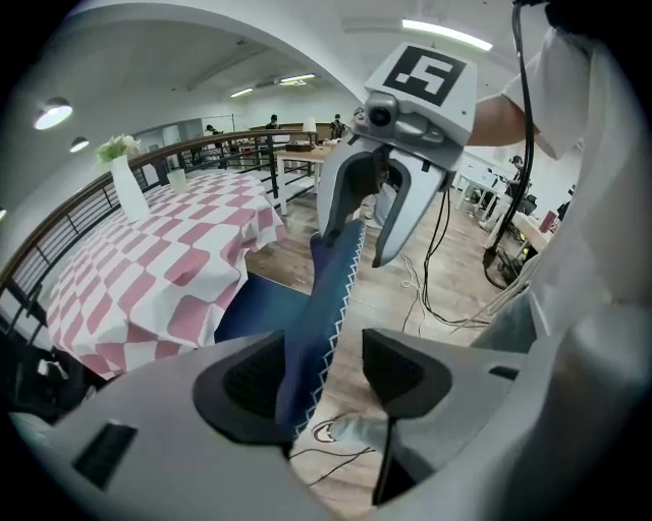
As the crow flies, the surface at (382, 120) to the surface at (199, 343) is 417 mm.
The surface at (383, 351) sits 67 mm from the camera.
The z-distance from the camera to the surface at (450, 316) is 951 mm.
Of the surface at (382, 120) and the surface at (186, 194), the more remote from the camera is the surface at (186, 194).
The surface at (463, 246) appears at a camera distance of 1659 mm.
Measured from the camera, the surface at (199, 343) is 224 mm away.
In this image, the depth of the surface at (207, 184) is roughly 561 mm.
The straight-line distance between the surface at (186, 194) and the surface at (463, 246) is 2725 mm.
